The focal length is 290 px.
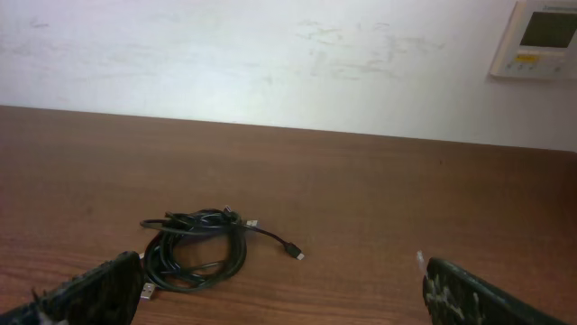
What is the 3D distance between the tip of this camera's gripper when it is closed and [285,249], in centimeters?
23.9

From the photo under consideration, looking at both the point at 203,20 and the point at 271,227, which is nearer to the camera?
the point at 271,227

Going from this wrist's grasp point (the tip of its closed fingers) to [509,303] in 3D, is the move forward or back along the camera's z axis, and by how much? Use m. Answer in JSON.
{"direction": "back", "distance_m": 0.032}

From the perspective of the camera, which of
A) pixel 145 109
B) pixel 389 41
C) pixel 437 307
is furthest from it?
pixel 145 109

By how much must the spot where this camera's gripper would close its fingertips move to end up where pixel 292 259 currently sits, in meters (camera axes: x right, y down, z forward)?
(0.007, 0.071, 0.220)

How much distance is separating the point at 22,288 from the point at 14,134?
40.3 centimetres

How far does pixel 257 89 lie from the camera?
0.59m

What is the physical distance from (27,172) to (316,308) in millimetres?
455

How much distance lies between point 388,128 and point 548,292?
1.234 feet

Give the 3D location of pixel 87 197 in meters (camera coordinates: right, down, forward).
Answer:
(-0.264, 0.047, 0.385)

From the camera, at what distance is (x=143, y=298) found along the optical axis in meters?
0.27

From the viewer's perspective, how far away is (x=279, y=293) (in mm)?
277

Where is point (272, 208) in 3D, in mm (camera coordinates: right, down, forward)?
(-17, 62, 388)

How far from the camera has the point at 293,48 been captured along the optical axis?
54.6 cm

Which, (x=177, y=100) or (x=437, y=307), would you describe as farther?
(x=177, y=100)

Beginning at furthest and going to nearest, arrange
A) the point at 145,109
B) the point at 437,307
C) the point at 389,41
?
the point at 145,109 → the point at 389,41 → the point at 437,307

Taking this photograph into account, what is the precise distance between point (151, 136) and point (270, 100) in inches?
9.41

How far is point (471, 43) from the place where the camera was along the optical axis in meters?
0.52

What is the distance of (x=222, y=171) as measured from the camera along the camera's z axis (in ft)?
1.51

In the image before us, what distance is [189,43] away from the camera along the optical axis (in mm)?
556

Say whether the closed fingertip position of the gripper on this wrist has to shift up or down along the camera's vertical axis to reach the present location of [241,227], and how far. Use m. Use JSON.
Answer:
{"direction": "down", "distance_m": 0.039}

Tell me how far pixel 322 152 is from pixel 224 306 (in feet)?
1.09

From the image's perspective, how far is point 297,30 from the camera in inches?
20.91

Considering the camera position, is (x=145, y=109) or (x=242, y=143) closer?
(x=242, y=143)

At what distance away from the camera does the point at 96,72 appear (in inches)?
23.48

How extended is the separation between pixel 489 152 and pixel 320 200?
40.4cm

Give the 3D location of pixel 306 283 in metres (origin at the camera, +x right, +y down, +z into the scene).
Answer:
(0.020, 0.120, 0.289)
